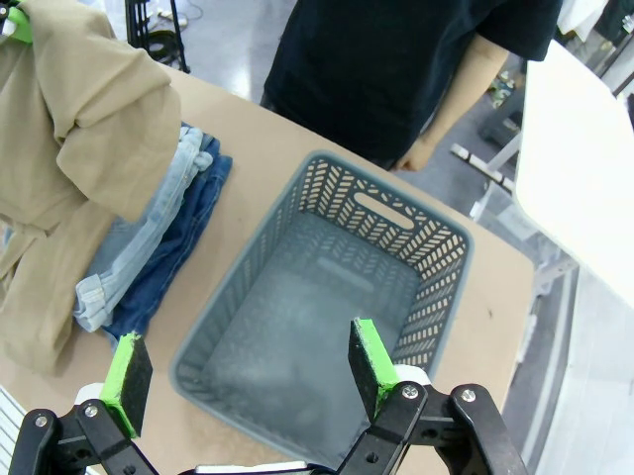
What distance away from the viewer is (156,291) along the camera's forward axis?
1.300 ft

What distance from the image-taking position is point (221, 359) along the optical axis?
1.348ft

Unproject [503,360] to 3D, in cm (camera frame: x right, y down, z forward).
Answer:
(28.6, 17.9, 47.7)

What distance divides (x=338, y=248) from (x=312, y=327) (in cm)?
11.7

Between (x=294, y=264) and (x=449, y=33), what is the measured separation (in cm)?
39.9

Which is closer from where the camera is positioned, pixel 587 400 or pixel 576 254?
pixel 576 254

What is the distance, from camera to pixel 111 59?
7.20 inches

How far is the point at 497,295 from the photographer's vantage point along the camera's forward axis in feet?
1.706

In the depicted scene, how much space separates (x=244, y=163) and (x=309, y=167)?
0.528 ft

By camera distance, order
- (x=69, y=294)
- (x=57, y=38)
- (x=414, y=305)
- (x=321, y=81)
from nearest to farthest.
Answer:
(x=57, y=38) → (x=69, y=294) → (x=414, y=305) → (x=321, y=81)

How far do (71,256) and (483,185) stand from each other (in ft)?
5.688

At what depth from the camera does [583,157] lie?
0.737 metres

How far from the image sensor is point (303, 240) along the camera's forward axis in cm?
49.3

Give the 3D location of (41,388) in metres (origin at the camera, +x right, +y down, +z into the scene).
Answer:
(-0.374, 0.195, 0.348)

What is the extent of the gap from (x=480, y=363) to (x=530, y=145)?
1.699 feet

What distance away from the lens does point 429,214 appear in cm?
41.8

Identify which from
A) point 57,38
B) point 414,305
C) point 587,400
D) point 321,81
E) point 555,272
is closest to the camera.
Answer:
point 57,38

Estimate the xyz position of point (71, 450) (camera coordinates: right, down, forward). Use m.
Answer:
(-0.065, 0.055, 0.066)

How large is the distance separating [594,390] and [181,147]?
1.638 metres

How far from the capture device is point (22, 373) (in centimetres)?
34.6

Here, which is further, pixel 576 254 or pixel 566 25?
pixel 566 25

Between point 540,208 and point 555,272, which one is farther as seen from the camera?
point 555,272

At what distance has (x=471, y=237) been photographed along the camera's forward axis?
1.317ft
